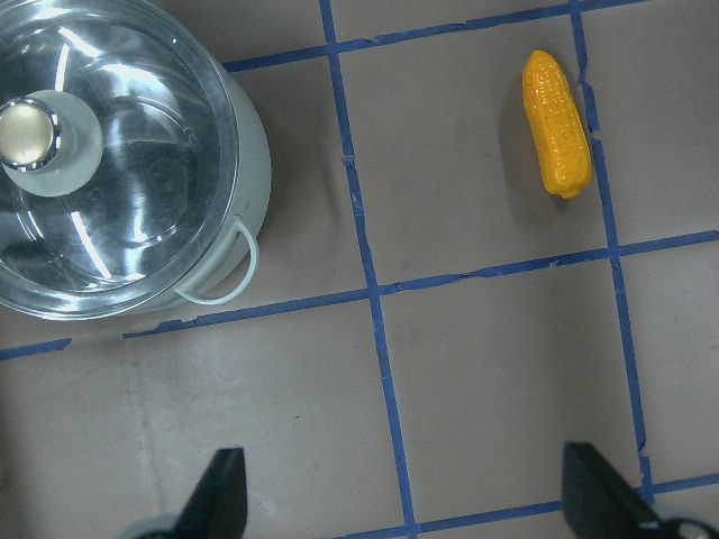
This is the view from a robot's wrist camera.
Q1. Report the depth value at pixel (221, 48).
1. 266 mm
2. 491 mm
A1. 2

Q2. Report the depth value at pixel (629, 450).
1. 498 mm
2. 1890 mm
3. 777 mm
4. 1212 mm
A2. 1

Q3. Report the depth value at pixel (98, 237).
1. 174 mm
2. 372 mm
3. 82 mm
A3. 2

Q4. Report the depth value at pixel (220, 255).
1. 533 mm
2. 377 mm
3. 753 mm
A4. 2

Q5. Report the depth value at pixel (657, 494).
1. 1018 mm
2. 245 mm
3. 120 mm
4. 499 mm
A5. 4

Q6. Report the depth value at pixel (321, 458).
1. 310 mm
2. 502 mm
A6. 2

